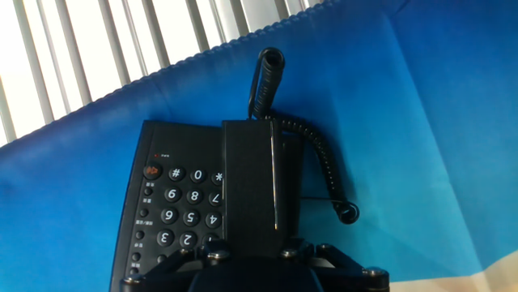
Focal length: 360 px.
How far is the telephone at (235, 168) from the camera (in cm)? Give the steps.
True size ≈ 18.2 cm
Edges: (120, 222), (318, 131)
Apparent size = sqrt((318 - 120)^2 + (222 - 131)^2) = 218 px
Depth = focal length * true size / apparent size = 360 * 18.2 / 218 = 30.1 cm
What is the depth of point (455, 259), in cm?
32.6
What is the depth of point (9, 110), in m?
0.34
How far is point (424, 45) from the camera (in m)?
0.33
